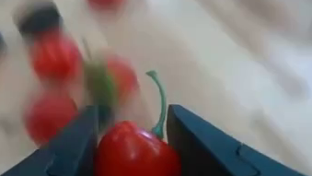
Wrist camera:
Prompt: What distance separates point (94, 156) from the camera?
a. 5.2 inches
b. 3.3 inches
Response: b. 3.3 inches

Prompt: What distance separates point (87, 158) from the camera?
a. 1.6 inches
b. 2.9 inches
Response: b. 2.9 inches

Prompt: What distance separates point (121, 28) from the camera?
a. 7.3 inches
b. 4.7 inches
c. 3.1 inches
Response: a. 7.3 inches

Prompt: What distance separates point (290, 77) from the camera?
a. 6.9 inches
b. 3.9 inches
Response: a. 6.9 inches

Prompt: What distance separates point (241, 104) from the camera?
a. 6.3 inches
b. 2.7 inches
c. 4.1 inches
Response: a. 6.3 inches

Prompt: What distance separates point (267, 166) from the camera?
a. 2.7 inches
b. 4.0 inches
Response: a. 2.7 inches

